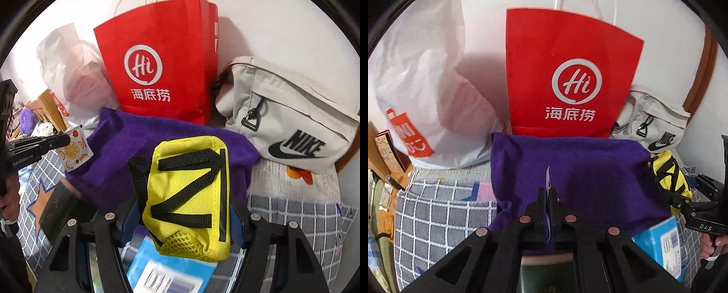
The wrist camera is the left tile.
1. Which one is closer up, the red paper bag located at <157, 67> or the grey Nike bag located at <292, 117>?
Closer: the grey Nike bag
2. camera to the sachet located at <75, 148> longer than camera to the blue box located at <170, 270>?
Yes.
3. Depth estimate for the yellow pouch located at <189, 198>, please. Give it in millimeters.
It's 101mm away.
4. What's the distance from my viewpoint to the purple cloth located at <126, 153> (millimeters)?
Close to 278mm.
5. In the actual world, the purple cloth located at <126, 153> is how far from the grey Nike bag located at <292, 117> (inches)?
It comes to 13in.
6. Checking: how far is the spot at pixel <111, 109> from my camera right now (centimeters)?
The spot at pixel <111, 109> sits about 32cm away.
